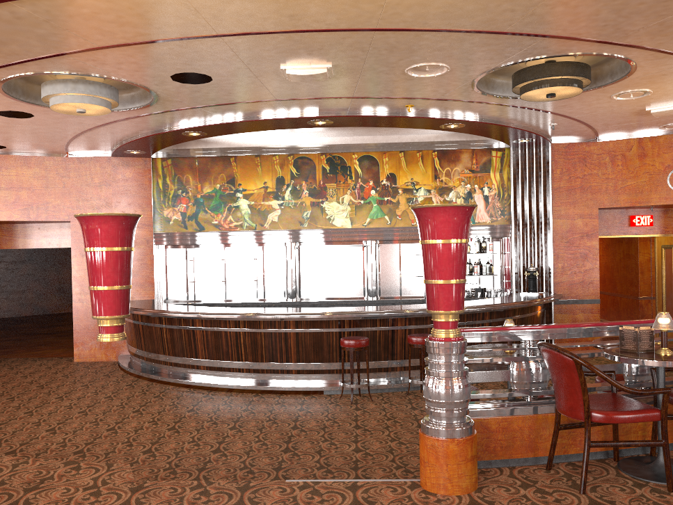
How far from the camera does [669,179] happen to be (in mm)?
9865

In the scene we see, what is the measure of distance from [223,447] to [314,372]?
7.88ft

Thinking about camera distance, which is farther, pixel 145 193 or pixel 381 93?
pixel 145 193

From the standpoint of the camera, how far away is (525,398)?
3.99 meters

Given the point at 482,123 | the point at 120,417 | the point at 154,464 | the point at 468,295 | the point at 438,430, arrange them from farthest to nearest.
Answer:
the point at 468,295 → the point at 482,123 → the point at 120,417 → the point at 154,464 → the point at 438,430

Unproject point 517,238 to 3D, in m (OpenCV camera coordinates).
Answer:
(3.09, -0.24, 10.59)

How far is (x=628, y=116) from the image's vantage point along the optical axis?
28.5ft

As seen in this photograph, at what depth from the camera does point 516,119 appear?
8.70 metres

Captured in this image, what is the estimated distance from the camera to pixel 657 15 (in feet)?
16.3

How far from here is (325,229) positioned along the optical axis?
10.8 m

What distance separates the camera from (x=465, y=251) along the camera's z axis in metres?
3.51

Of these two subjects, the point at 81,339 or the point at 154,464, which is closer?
the point at 154,464

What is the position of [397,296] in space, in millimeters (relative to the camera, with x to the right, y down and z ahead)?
(1087, 786, 10965)

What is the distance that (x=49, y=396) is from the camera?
7.92m

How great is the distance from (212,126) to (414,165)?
3850 mm

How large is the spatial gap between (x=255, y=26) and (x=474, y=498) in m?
3.82

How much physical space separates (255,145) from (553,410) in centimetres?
794

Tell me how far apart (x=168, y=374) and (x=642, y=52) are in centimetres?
704

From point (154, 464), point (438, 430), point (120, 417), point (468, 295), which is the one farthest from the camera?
point (468, 295)

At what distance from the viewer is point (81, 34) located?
5.05 meters

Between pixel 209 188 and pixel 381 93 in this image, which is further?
pixel 209 188

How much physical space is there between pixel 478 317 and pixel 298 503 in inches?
218

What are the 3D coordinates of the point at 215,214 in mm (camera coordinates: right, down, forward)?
(-2138, -669, 10881)
